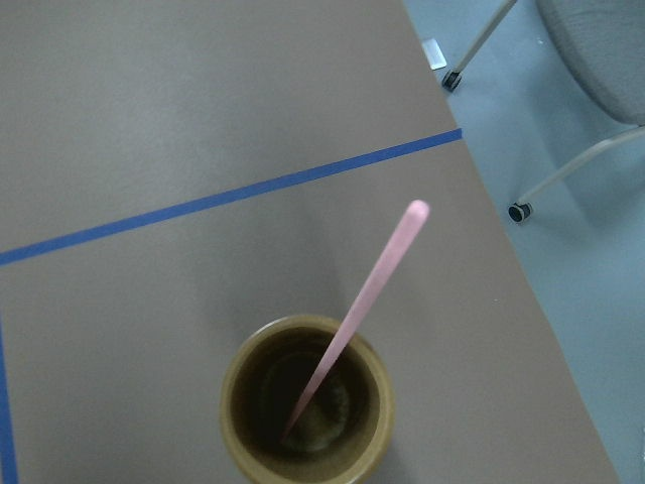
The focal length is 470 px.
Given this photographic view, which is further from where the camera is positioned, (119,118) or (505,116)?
(505,116)

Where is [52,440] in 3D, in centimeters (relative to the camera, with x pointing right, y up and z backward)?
(-18.9, -13.9, -32.3)

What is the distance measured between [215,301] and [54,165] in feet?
0.588

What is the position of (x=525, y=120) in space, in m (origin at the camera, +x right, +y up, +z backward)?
(0.609, 0.362, -1.405)

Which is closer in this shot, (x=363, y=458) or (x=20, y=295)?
(x=363, y=458)

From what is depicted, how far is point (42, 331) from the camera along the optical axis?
345 millimetres

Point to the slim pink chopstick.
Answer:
(355, 318)

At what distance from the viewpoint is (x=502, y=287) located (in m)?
0.375

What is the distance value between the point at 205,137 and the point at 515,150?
118.8cm

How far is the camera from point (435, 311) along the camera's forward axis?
36.6 centimetres

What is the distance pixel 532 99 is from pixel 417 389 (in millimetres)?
1340

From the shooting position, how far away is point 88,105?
40.5 centimetres

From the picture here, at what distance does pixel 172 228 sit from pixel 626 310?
1282 millimetres

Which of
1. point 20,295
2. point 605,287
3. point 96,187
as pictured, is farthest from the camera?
point 605,287

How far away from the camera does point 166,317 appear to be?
354 mm

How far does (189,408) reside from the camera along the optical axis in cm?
33.5

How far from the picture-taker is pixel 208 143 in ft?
1.313

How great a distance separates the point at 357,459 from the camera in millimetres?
219

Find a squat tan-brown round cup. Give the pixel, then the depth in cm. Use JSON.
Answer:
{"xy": [293, 325], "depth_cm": 24.0}
